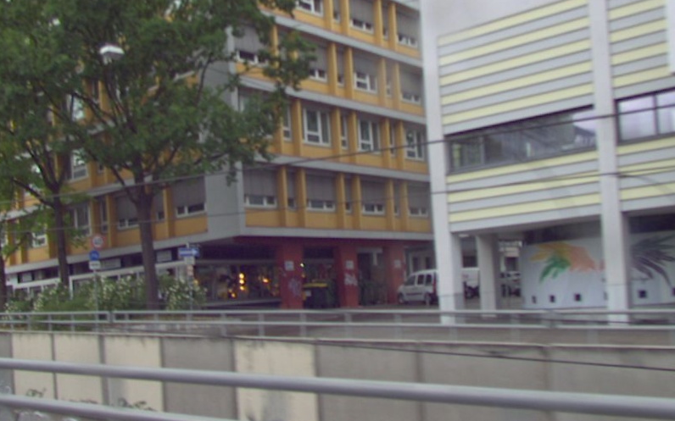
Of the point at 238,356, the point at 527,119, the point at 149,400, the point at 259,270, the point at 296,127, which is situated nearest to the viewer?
the point at 238,356

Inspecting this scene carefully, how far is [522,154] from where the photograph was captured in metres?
25.1

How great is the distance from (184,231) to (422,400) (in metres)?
29.8

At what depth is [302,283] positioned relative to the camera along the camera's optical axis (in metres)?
41.5

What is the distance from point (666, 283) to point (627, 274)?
2.73 meters

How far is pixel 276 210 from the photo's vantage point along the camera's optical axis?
40576mm

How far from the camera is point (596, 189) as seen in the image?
2358cm

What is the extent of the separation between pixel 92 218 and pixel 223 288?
8568 mm

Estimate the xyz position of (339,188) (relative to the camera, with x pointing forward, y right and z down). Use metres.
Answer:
(44.39, 0.04, -1.06)

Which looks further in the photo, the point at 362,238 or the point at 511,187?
the point at 362,238

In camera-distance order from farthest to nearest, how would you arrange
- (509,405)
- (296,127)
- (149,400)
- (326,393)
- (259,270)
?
(259,270) → (296,127) → (149,400) → (326,393) → (509,405)

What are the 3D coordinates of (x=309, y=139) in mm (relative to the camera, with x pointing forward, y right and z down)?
(45628, -1560, -3618)

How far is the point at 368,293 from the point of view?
47.4 meters

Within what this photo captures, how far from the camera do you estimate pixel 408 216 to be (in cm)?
4995

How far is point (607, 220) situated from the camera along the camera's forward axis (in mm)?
25668

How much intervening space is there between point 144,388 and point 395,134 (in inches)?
1374

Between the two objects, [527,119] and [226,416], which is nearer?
[226,416]

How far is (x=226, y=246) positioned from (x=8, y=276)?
59.8 ft

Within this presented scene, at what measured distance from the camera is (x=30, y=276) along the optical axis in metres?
51.5

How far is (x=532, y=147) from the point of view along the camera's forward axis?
24885mm

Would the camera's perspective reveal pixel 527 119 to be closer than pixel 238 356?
No

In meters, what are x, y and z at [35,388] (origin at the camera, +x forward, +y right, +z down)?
(18.89, -7.07, 4.01)

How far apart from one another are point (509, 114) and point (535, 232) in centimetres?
445
